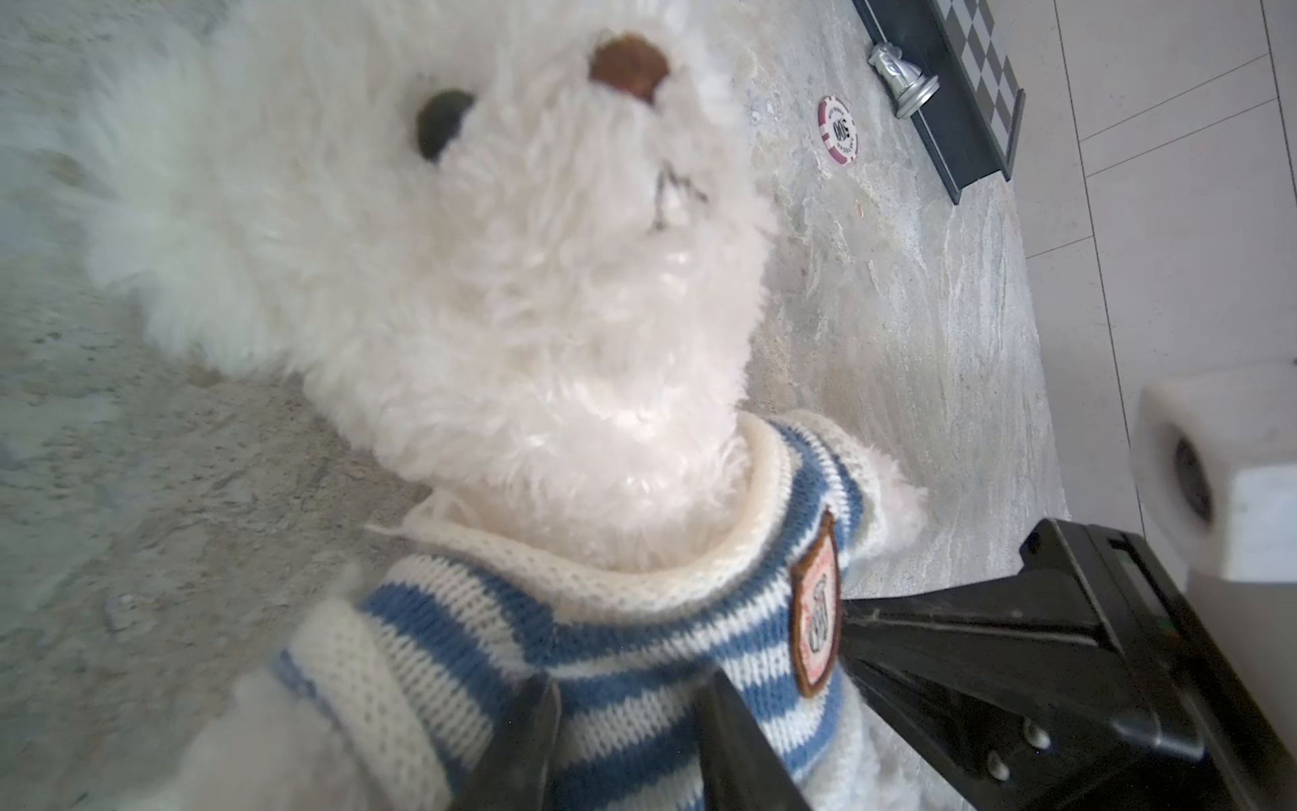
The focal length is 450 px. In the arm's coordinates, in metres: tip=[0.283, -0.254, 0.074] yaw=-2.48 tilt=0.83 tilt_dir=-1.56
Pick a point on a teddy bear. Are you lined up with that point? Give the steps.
Teddy bear: at (434, 207)
Where the gripper would land if lowered straight down: (621, 694)
Offset right in the image ≈ -0.043 m
Offset up in the image ≈ 0.083 m
Image right, in the arm's axes = (cos(yaw), sin(yaw)) = (cos(-2.48), sin(-2.48)) = (-0.789, -0.614)
Image up, in the arm's axes = (-sin(yaw), cos(yaw)) = (0.614, -0.789)
Move = offset right × image right + offset up × image up = -0.043 × (-0.789, -0.614) + 0.083 × (0.614, -0.789) = (0.085, -0.039) m
Target = tip + move = (0.283, -0.254) + (0.085, -0.039) = (0.368, -0.293) m
Length of the move = √(0.085² + (-0.039)²) = 0.094 m
Lined up (within 0.02 m)? 0.094 ≥ 0.02, so no
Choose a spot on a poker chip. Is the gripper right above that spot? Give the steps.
Poker chip: at (835, 119)
Where the gripper would land if lowered straight down: (621, 694)
Offset right in the image ≈ 0.203 m
Offset up in the image ≈ 0.269 m
Image right, in the arm's axes = (cos(yaw), sin(yaw)) = (cos(-2.48), sin(-2.48)) = (-0.789, -0.614)
Image up, in the arm's axes = (-sin(yaw), cos(yaw)) = (0.614, -0.789)
Move = offset right × image right + offset up × image up = 0.203 × (-0.789, -0.614) + 0.269 × (0.614, -0.789) = (0.005, -0.337) m
Target = tip + move = (0.283, -0.254) + (0.005, -0.337) = (0.288, -0.591) m
Length of the move = √(0.005² + (-0.337)²) = 0.337 m
Lined up (within 0.02 m)? 0.337 ≥ 0.02, so no
